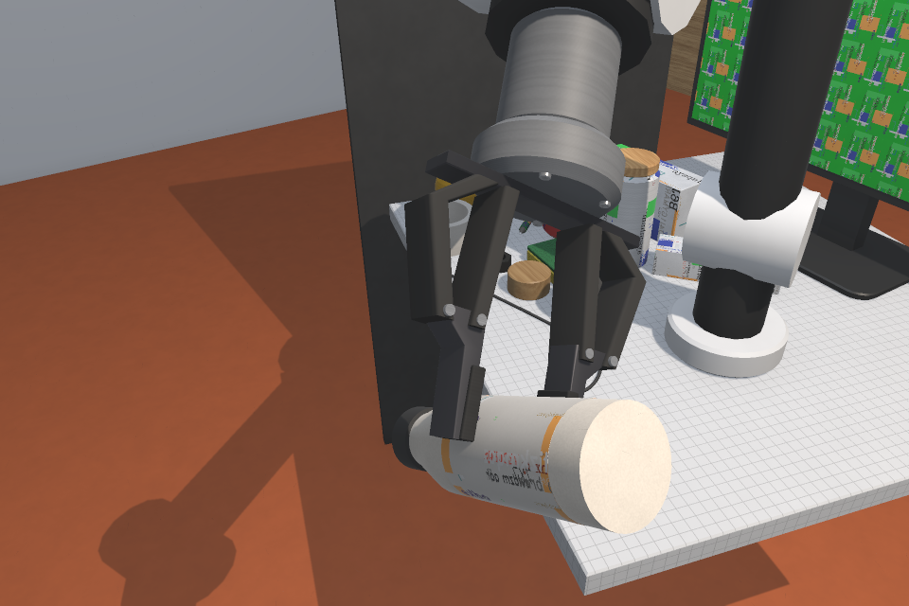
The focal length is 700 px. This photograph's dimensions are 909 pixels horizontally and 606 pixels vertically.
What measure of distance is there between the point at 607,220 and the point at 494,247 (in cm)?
68.0

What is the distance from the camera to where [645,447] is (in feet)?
0.772

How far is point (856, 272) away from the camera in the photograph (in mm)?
926

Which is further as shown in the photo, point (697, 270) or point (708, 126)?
point (708, 126)

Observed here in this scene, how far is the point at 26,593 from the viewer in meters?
1.498

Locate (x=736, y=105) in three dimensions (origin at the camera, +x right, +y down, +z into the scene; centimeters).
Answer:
(26.4, -18.5, 65.8)

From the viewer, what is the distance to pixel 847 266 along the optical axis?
938 mm

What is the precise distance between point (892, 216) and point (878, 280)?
2271 mm

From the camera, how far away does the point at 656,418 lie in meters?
0.240

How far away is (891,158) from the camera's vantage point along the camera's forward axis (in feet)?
2.868

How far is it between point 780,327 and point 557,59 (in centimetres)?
60.3

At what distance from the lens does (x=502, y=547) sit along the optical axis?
1564 mm

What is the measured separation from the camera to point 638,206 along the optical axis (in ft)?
2.947

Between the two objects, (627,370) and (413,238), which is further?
(627,370)

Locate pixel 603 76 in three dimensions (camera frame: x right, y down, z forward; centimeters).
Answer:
(6.4, -9.8, 30.2)

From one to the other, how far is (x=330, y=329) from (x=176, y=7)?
6.685 ft

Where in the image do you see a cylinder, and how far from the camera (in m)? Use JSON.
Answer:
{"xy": [528, 280], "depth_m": 0.892}

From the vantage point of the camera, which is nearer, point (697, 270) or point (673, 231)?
point (697, 270)
